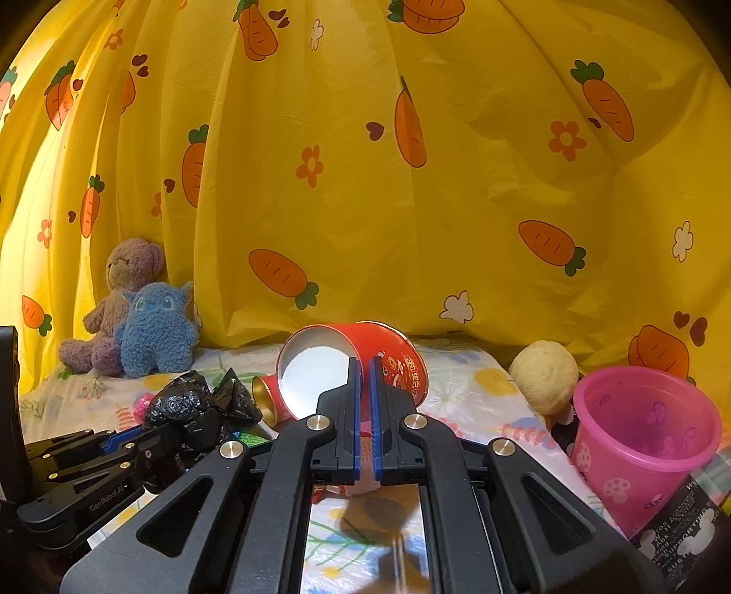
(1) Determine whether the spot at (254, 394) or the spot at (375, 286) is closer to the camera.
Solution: The spot at (254, 394).
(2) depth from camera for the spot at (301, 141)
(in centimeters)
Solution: 48 cm.
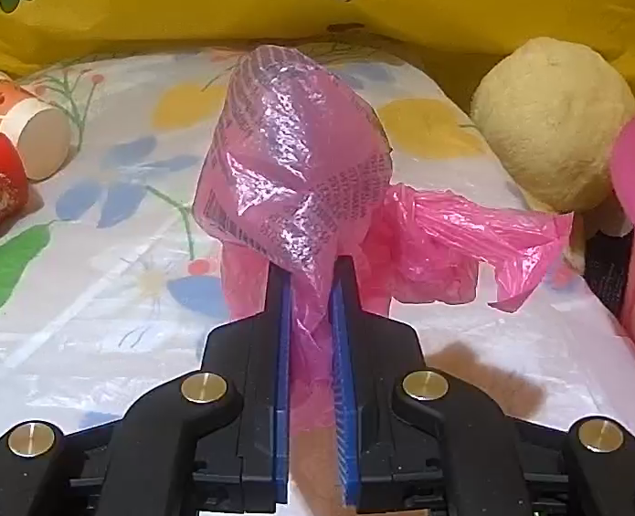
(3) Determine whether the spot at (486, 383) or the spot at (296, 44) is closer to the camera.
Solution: The spot at (486, 383).
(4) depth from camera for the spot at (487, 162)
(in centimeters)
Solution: 35 cm.
